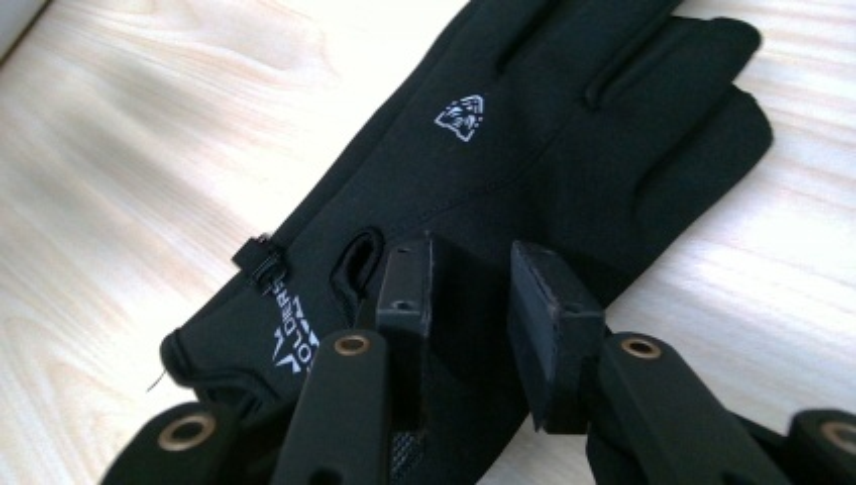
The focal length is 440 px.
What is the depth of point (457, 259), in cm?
10.1
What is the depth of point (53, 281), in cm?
20.2
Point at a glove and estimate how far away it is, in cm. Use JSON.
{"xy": [568, 130], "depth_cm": 10.7}
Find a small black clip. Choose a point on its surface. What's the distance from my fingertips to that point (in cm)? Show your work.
Where the fingertips would meet: pixel (462, 268), depth ~ 11.2 cm
Small black clip: pixel (257, 257), depth ~ 12.8 cm
Forward = object depth - fingertip depth = 12.8 - 11.2 = 1.6 cm
Right of the fingertips ~ -5.8 cm
Down from the fingertips ~ -0.2 cm
Distance = sqrt(forward**2 + right**2 + down**2) = sqrt(1.6**2 + (-5.8)**2 + (-0.2)**2) = 6.0 cm
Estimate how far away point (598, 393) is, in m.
0.065
